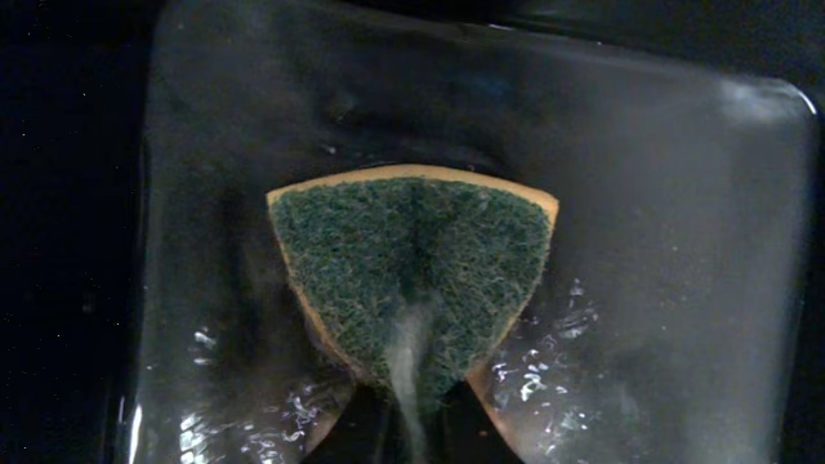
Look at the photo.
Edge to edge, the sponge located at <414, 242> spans 5.0 centimetres.
